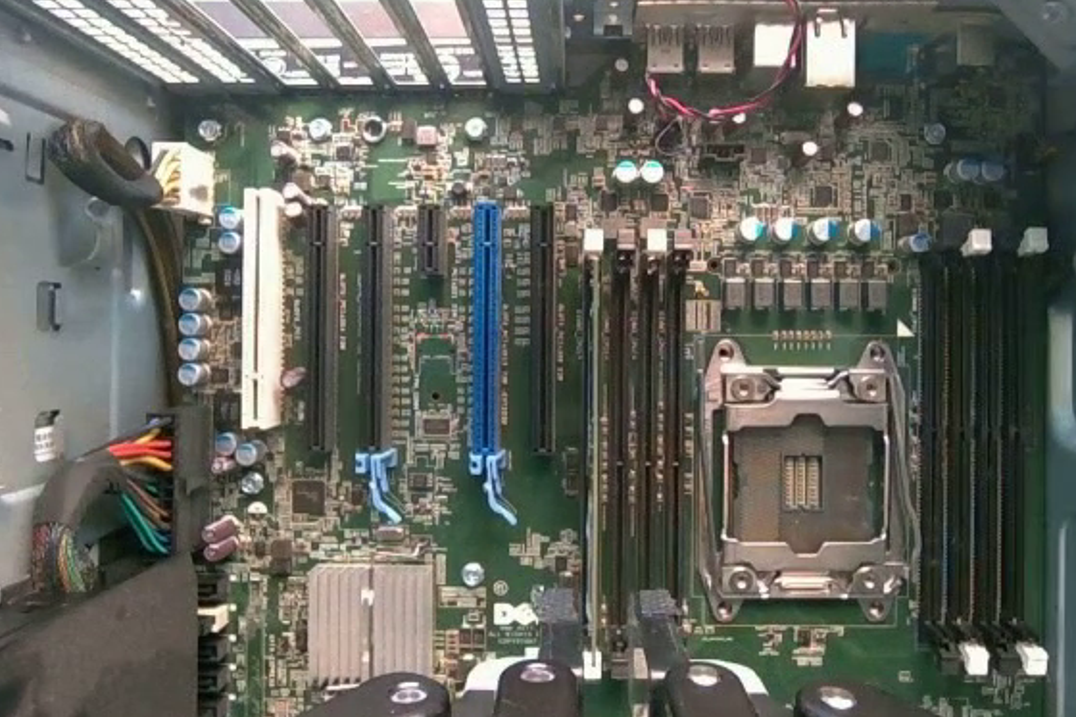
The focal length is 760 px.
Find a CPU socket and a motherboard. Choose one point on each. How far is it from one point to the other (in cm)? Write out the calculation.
CPU socket: at (804, 481), depth ≈ 27.7 cm
Motherboard: at (585, 343), depth ≈ 27.8 cm
Offset across the image ≈ 9.5 cm
Depth offset = 27.8 - 27.7 = 0.1 cm
Straight-line distance = √(offset across the image² + depth offset²) = √(9.5² + 0.1²) = 9.5 cm
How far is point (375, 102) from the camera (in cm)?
28.3
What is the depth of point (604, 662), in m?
0.271
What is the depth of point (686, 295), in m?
0.280
